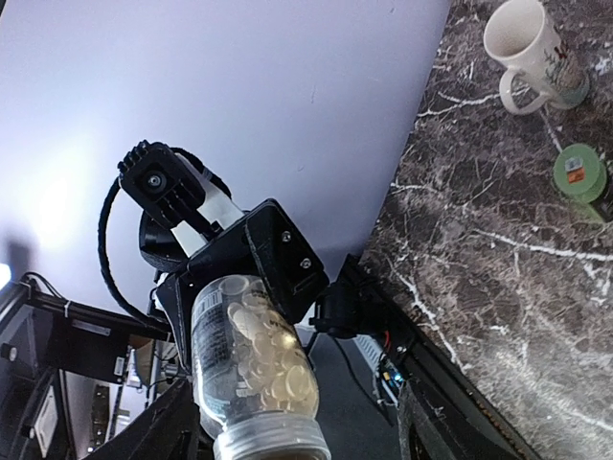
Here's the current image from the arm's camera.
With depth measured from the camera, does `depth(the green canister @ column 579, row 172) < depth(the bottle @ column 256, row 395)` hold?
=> no
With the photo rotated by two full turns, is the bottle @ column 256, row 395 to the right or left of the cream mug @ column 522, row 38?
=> left
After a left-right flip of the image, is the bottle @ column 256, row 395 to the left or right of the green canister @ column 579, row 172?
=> right
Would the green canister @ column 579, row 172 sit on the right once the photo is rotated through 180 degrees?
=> no
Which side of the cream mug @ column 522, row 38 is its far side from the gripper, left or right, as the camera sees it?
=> right
